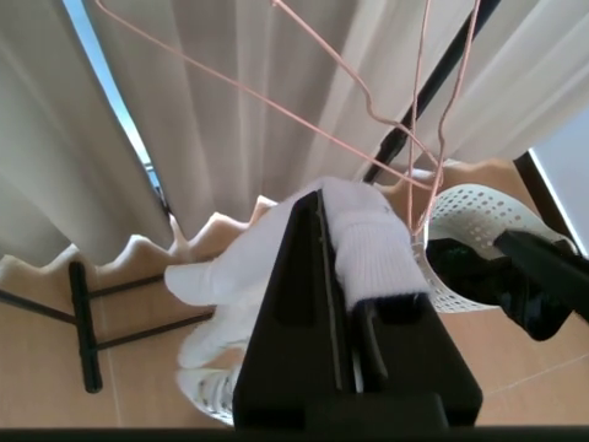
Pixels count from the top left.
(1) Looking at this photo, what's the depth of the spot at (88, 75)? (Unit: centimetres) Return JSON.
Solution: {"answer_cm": 59}
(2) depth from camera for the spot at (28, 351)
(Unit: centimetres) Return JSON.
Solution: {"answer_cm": 121}
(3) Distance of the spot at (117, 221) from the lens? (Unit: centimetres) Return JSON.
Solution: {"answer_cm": 118}
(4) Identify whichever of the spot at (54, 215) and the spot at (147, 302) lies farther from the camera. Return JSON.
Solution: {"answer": "spot at (147, 302)"}
